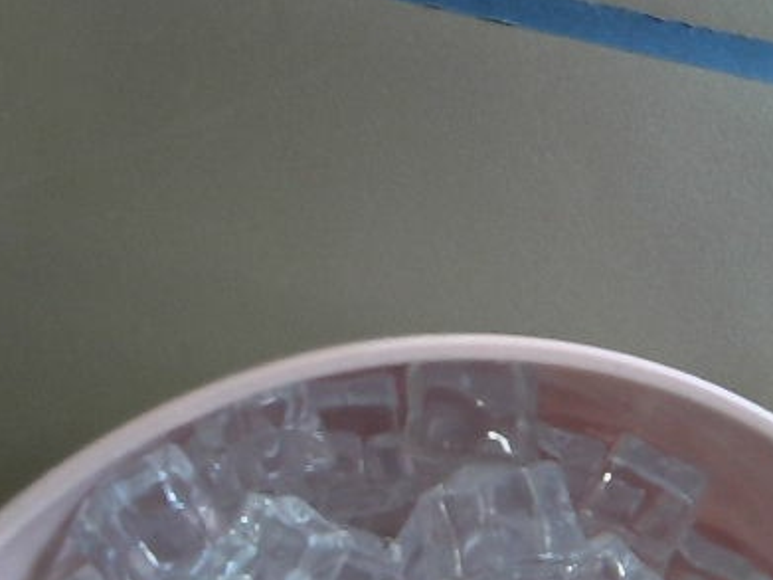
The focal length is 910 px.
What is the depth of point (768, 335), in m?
0.245
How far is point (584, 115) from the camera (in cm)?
23.4
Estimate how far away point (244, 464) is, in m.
0.178
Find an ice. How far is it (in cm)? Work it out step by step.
Location: (645, 497)
Opposite edges: (625, 536), (665, 457)
Size in the image = sqrt((665 - 625)**2 + (536 - 457)**2) = 89 px
True size ~ 1.9 cm
Depth = focal length * true size / size in the image = 910 * 1.9 / 89 = 19.4 cm
